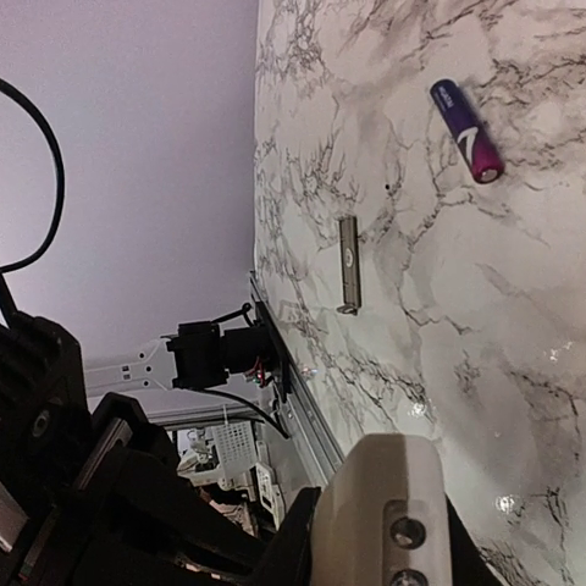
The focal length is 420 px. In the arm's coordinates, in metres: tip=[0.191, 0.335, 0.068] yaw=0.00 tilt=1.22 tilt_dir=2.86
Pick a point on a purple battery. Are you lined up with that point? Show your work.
Purple battery: pixel (480, 153)
Where the gripper would land if lowered straight down: (548, 441)
Error right in the image ≈ -0.032 m
Error up in the image ≈ 0.086 m
Image right, in the arm's axes = (cos(yaw), sin(yaw)) = (cos(0.00), sin(0.00)) = (1.000, 0.000)
Image up, in the arm's axes = (-sin(yaw), cos(yaw)) = (0.000, 1.000)
Move = error right × image right + error up × image up = -0.032 × (1.000, 0.000) + 0.086 × (0.000, 1.000) = (-0.032, 0.086) m
Target = tip + move = (0.191, 0.335) + (-0.032, 0.086) = (0.159, 0.421) m
Distance to move = √((-0.032)² + 0.086²) = 0.092 m
Lined up (within 0.02 m)? 0.092 ≥ 0.02, so no
